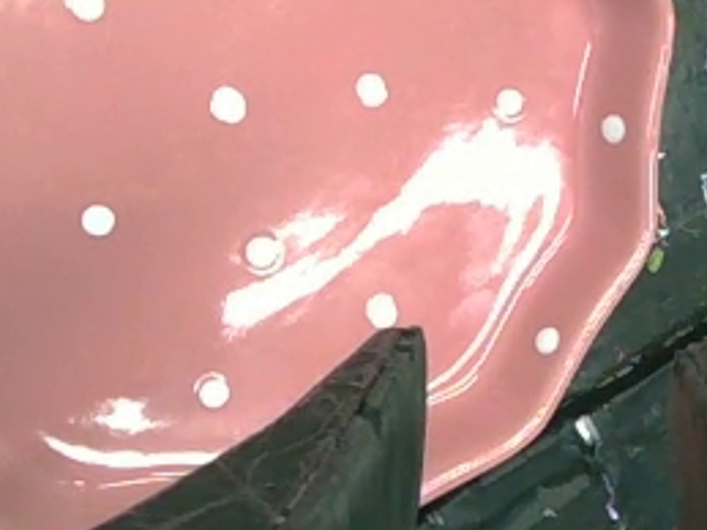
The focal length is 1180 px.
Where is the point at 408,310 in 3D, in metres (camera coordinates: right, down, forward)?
(0.013, 0.010, 0.265)

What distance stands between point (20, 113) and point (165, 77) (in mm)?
28

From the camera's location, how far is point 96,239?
0.244 metres

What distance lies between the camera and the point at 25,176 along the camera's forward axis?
0.784 feet

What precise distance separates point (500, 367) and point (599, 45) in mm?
78

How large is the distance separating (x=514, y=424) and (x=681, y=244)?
0.110m

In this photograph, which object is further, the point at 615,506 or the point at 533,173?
the point at 615,506

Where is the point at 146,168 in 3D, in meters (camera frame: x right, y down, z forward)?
(-0.040, -0.020, 0.245)

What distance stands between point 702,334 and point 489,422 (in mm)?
118

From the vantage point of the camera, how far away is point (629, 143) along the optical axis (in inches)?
10.42

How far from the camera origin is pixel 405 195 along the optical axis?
10.29 inches

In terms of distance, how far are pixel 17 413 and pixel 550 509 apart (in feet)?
0.538

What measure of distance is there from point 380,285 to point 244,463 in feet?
0.525

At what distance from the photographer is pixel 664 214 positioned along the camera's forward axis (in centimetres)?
33.6

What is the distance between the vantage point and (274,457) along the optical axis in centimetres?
10.5

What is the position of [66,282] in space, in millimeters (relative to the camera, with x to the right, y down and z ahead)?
(-54, 3, 243)

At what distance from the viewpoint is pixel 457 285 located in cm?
26.7

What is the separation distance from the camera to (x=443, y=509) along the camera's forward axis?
337 mm

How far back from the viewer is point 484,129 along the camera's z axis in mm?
265

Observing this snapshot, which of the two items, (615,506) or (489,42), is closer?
(489,42)
